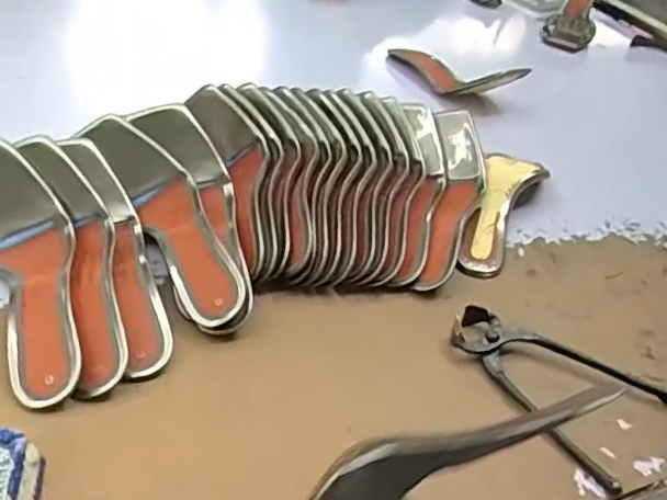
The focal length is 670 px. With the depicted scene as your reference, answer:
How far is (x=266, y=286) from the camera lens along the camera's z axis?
577 millimetres

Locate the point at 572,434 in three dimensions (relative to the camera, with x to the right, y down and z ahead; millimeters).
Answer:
(173, 134, 486)

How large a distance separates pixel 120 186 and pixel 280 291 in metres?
0.168

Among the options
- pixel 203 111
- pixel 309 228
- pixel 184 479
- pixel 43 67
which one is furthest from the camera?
pixel 43 67

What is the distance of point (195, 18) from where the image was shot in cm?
120.4

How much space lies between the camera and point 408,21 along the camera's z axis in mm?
1416

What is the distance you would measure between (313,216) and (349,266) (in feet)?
0.184

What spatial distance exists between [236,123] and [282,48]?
0.653 metres

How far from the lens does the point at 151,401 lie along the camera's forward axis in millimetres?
461

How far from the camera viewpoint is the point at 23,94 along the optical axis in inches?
41.01

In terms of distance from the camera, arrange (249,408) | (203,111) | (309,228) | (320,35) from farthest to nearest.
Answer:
(320,35) > (203,111) > (309,228) > (249,408)

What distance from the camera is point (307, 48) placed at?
127.1cm

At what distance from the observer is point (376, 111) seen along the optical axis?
70.2 cm

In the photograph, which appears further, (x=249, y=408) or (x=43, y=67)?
(x=43, y=67)

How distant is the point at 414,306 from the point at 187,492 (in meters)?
0.251

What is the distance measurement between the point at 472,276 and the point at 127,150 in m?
0.335

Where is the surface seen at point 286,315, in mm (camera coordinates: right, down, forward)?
(-38, 53, 542)

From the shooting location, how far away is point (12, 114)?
1.032 meters

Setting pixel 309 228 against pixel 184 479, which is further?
pixel 309 228

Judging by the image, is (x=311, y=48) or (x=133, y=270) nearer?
(x=133, y=270)

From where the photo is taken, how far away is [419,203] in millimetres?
644

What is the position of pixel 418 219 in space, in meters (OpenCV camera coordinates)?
(0.080, -0.028, 0.628)

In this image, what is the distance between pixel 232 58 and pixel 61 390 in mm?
910
